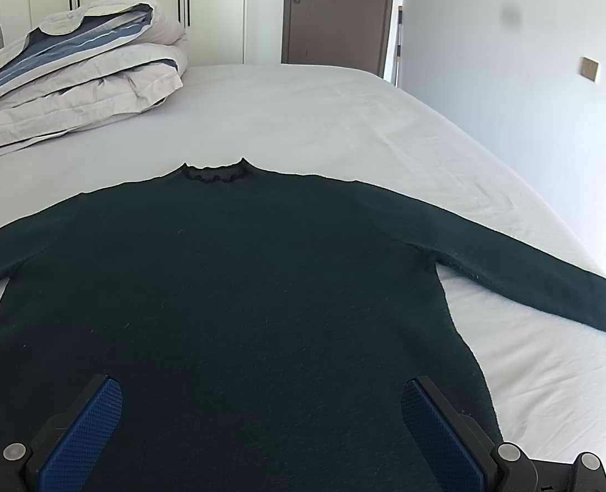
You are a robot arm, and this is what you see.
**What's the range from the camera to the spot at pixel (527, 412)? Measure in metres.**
Around 0.251 metres.

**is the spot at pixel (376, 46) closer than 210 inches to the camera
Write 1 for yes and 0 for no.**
1

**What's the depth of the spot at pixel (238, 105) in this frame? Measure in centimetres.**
Estimated at 84.8 centimetres.

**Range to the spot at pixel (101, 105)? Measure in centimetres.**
About 69.8 centimetres from the camera.

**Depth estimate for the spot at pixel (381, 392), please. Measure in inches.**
That's 10.0 inches.

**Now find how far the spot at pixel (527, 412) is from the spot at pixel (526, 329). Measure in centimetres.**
I'd say 11.1 centimetres.

